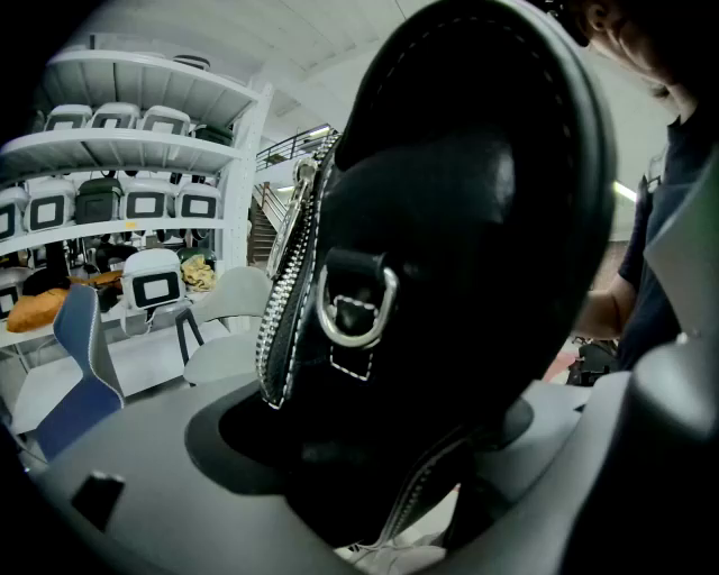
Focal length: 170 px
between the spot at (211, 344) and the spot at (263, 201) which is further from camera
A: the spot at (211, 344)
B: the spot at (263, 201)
B
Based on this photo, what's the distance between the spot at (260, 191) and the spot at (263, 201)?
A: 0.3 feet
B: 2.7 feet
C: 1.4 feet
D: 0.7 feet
C
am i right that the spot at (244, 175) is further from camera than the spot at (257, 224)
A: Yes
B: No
B
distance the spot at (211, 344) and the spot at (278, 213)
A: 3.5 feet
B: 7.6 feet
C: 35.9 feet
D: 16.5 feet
D
